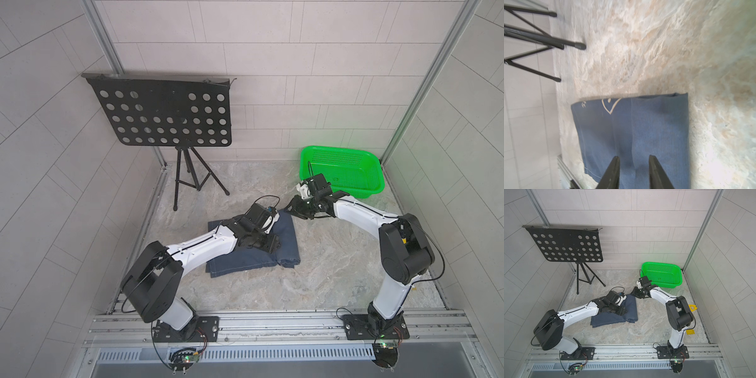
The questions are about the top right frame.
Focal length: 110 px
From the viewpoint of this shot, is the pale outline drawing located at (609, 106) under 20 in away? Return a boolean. True
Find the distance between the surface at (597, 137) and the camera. 30.4 cm or so.
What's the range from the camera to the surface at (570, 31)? Roughly 39.2 cm from the viewpoint.
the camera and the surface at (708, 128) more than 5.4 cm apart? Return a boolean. True
